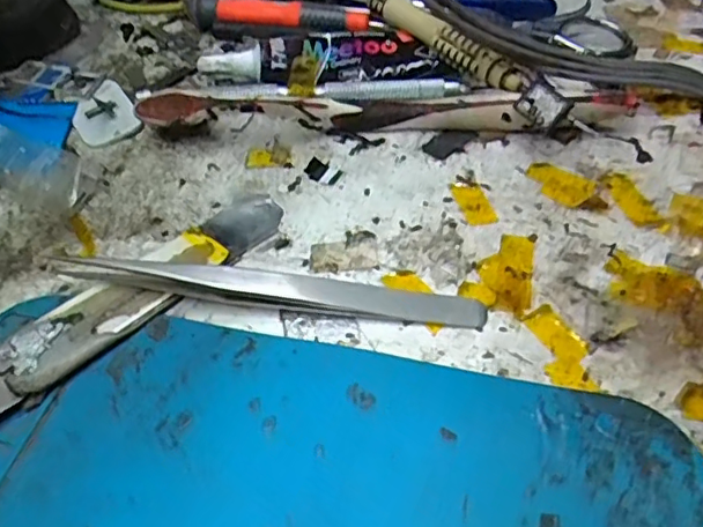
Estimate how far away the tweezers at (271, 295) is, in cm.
19.4
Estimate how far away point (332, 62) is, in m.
0.26
